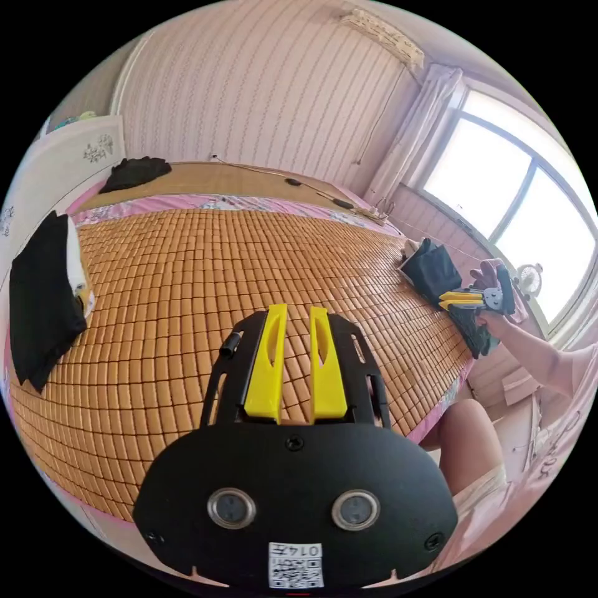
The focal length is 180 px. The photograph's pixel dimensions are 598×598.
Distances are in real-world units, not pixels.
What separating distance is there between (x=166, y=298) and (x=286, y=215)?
63.5cm

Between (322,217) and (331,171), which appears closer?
(322,217)

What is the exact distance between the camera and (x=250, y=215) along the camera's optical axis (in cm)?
65.4

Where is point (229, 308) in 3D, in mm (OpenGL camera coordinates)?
(-156, -9, -356)

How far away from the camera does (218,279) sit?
1.288ft

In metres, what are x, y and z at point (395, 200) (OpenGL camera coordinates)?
(1.195, 1.315, -1.824)

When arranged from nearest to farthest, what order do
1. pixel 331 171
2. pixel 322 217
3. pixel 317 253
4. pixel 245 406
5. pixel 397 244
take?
pixel 245 406 → pixel 317 253 → pixel 322 217 → pixel 397 244 → pixel 331 171

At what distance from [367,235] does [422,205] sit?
1401 mm

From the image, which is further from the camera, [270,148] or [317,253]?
[270,148]

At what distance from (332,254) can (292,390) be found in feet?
1.688

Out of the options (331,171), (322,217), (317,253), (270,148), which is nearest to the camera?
(317,253)

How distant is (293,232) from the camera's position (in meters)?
0.663

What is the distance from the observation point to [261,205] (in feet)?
2.489

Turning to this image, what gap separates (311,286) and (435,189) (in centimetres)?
241.0

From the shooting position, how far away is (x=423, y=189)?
1.647 meters

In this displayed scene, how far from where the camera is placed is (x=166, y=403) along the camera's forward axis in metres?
0.200

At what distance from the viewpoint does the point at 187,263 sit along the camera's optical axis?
38.9cm

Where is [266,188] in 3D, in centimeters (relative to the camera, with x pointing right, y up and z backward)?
(-22.8, 74.1, -97.1)

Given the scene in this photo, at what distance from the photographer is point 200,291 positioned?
1.154 feet

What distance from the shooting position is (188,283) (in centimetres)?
35.7

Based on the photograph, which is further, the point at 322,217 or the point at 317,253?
the point at 322,217

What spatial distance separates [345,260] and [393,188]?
1.924m

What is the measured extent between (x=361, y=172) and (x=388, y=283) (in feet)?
6.751
